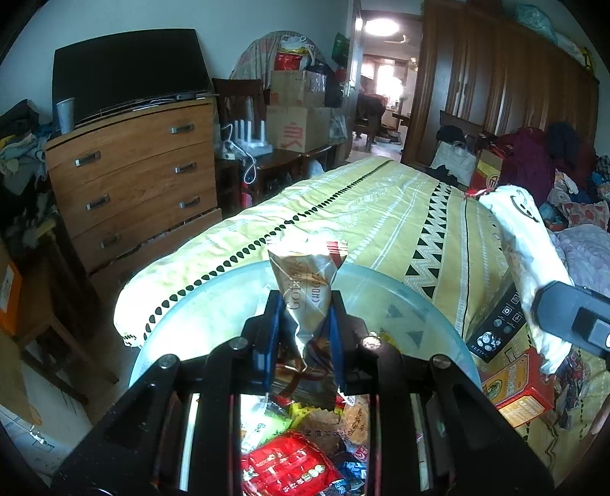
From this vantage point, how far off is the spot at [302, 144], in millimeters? About 1452 millimeters.
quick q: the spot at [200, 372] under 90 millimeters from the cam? Yes.
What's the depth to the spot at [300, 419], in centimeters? About 18.9 centimeters.
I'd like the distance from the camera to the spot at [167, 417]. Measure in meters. About 0.042 meters.
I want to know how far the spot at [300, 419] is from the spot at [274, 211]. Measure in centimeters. About 49.0 centimeters.
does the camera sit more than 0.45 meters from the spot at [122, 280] Yes.
